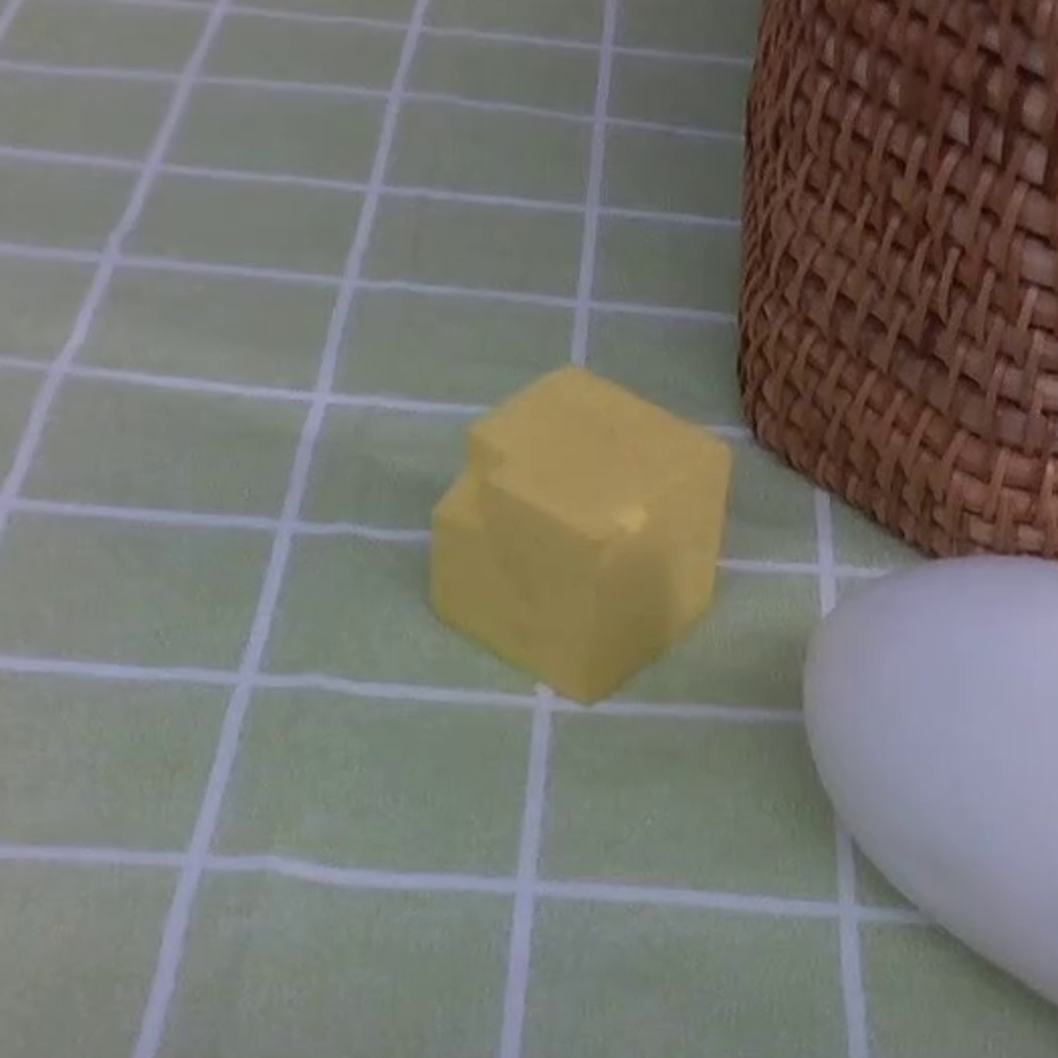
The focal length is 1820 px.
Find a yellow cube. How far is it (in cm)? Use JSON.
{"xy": [584, 501], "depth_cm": 26.8}
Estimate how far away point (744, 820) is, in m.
0.274
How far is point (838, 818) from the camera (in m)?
0.275
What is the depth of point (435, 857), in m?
0.264
